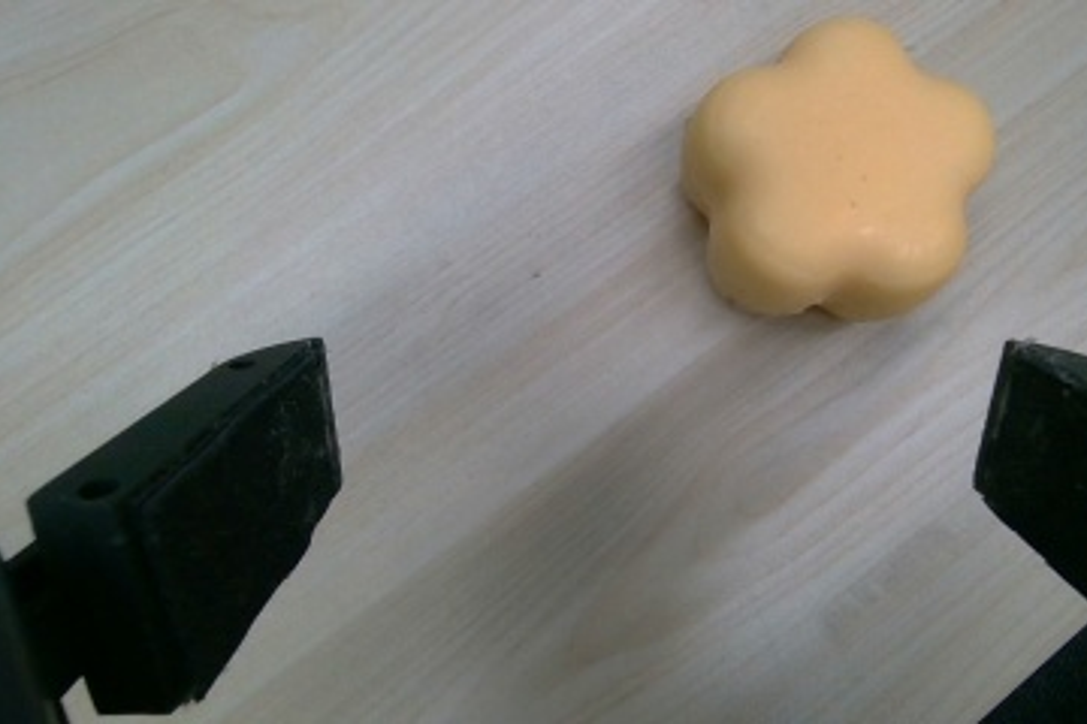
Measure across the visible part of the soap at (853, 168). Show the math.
Physical size ~ 6.4 cm
Endpoints: (680, 168), (988, 168)
Size in pixels = 988 - 680 = 308 px
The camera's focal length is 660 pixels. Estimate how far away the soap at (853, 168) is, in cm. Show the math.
Depth = focal length * physical size / size in pixels = 660 * 6.4 / 308 = 13.7 cm
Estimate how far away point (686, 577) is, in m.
0.15
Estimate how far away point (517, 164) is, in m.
0.16
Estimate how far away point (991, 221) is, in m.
0.17
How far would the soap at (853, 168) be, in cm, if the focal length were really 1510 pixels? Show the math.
Depth = focal length * physical size / size in pixels = 1510 * 6.4 / 308 = 31.4 cm
